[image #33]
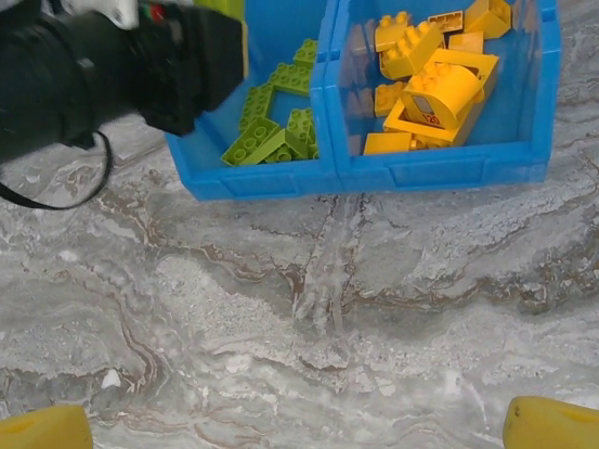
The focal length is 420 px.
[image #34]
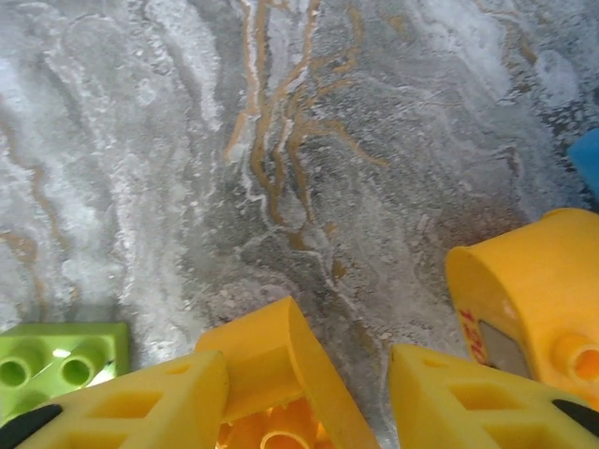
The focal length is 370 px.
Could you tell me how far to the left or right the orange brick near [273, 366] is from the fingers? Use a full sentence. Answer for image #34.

Measured sideways from the fingers, the position of the orange brick near [273, 366] is 0.8 centimeters left.

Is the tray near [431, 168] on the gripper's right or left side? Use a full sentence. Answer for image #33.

Relative to my fingers, the tray near [431, 168] is on my right.

